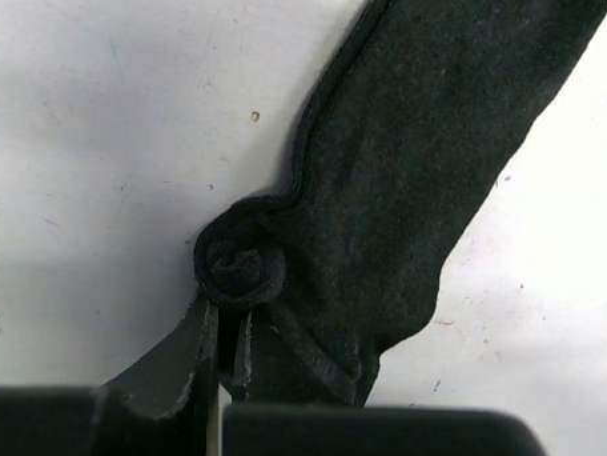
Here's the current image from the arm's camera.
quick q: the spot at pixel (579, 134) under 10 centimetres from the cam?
nope
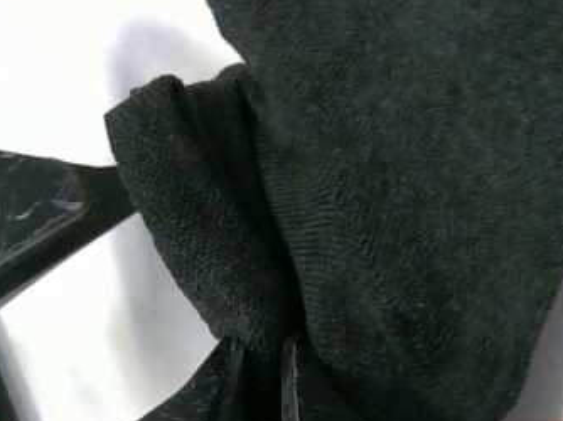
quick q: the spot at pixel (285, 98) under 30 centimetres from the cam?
yep
